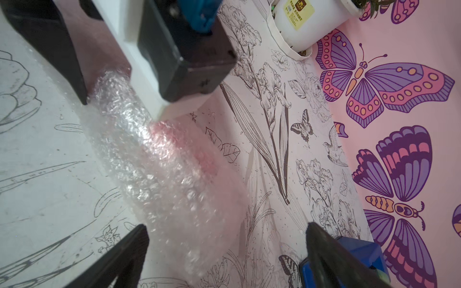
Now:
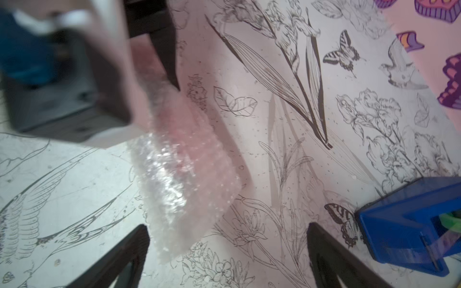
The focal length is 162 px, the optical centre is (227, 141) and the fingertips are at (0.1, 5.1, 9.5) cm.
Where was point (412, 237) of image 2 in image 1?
out of view
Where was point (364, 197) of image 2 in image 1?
[306, 251]
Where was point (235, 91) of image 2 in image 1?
[224, 137]
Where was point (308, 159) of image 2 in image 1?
[272, 212]
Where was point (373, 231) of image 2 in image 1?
[312, 283]
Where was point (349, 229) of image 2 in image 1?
[294, 280]
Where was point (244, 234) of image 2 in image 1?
[210, 286]
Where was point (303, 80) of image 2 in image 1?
[276, 140]
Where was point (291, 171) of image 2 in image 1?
[258, 221]
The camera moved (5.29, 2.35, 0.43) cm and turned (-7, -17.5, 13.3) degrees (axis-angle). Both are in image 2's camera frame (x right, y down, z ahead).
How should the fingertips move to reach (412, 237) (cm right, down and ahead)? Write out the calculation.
Same point in image 1: out of view, so can't triangulate
Depth ≈ 17.0 cm
Right of the camera ≈ 19.5 cm
Down from the camera ≈ 9.4 cm
Offset = (right, down, depth) − fingertips = (19.5, 9.4, 17.0) − (0.1, 5.1, 9.5) = (19.4, 4.3, 7.5) cm
Would closing now pinch that exact spot? no
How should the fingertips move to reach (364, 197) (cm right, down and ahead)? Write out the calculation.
Same point in image 1: (306, 251)
Lens distortion: small
Without the rotation = (306, 251) rotated by (7, 17.5, -13.3) degrees = (398, 217)
Disparity in x = 398 − 364 = 34 px
Pixels from centre = 398 − 227 = 171 px
Depth = (focal length × move right − pixels from centre × move ahead) / disparity = (162 × 5.29 − 171 × 0.43) / 34 = (856.98 − 73.53) / 34 = 783.45 / 34 = 23.0 cm
Right of the camera ≈ 19.5 cm
Down from the camera ≈ 7.5 cm
Offset = (right, down, depth) − fingertips = (19.5, 7.5, 23.0) − (0.1, 5.1, 9.5) = (19.4, 2.4, 13.5) cm
Would closing now pinch that exact spot? no
